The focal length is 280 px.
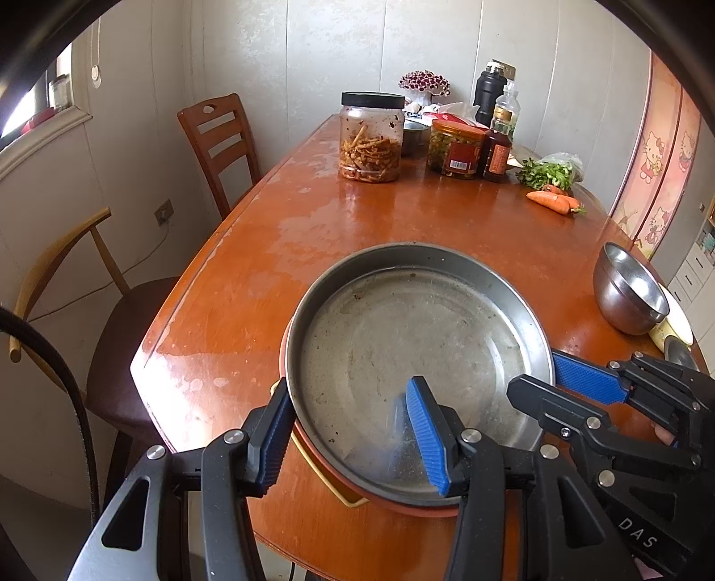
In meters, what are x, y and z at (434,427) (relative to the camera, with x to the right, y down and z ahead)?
(0.027, 0.038, 0.083)

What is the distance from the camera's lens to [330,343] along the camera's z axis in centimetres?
14.1

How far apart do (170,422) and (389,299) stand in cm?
16.3

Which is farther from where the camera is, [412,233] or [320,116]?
[320,116]

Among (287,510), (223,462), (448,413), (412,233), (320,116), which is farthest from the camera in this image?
(320,116)

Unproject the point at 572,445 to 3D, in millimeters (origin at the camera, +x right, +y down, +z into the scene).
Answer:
(90, 55, 76)

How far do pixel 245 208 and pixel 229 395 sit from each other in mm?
259

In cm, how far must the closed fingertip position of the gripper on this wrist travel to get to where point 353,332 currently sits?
2.9

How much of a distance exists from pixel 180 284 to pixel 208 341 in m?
0.084

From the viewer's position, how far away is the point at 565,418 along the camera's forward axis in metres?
0.081

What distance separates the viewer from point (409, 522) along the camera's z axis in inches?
4.43

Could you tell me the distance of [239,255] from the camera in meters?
0.252

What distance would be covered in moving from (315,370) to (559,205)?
0.516 metres

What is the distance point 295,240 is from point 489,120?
0.732 m

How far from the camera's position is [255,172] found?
1.122 metres

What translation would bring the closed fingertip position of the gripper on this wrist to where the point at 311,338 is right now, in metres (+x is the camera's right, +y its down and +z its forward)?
(-0.022, -0.021, 0.008)

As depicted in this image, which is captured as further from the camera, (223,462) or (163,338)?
(163,338)

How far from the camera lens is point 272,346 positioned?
185mm

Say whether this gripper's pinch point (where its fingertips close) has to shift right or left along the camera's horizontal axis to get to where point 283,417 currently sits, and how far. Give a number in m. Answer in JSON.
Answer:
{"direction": "left", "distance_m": 0.026}

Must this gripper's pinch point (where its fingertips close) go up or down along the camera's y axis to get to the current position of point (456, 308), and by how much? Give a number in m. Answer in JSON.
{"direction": "up", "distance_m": 0.037}

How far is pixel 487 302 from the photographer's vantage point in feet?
0.515

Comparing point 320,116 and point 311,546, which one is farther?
point 320,116

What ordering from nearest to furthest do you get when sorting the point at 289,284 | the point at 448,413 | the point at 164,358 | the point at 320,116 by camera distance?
the point at 448,413 < the point at 164,358 < the point at 289,284 < the point at 320,116

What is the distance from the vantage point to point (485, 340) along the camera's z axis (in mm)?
149

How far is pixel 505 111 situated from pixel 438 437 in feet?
1.754

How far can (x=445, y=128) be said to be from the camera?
1.219 ft

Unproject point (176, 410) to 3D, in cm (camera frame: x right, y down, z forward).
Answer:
(-11.8, 6.6, 14.5)
